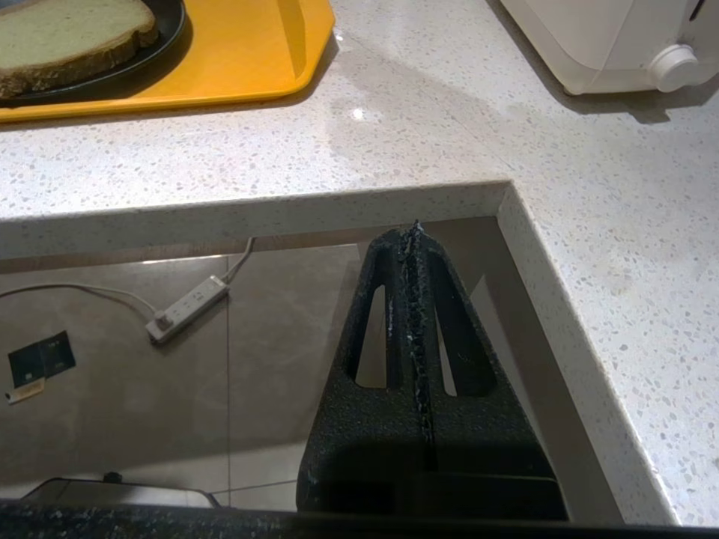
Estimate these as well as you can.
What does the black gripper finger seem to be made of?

Black plastic, by the look of it

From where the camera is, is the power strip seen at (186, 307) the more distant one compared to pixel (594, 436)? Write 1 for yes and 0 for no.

1

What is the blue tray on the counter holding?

The tray is yellow-orange, not blue; it holds a dark plate with bread.

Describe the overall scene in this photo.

A pale speckled counter wraps around an open area where a black gripper points forward. On the counter are a yellow-orange tray with a slice of bread on a dark plate and part of a white appliance with a knob. Below, a white power strip and a small dark card-like item lie on a grey tiled floor.

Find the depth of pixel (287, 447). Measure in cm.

102.3

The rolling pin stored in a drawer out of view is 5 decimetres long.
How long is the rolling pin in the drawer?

5 decimetres

